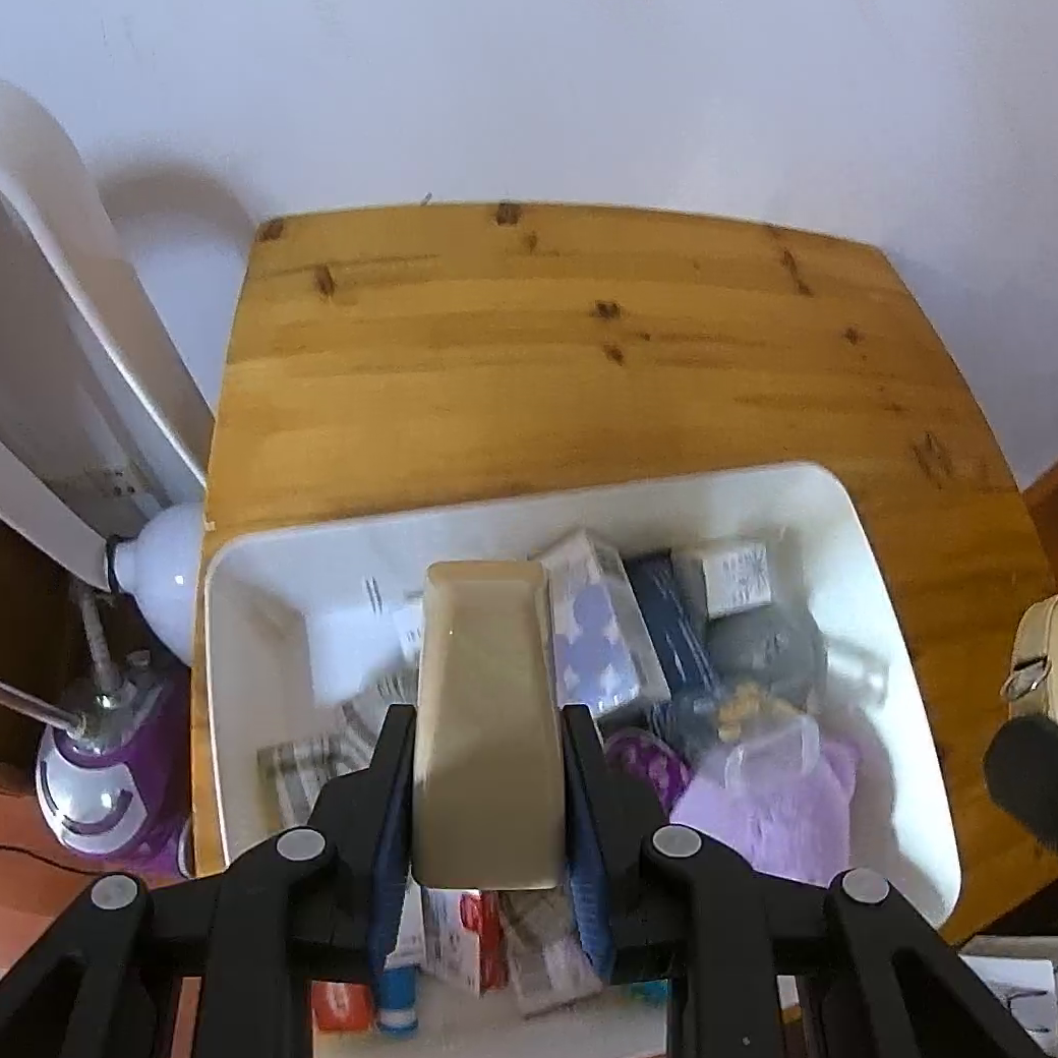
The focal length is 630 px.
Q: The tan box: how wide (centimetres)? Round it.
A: approximately 2 cm
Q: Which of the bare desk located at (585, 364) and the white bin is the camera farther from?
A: the bare desk
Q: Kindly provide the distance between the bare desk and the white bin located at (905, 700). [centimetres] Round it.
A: approximately 29 cm
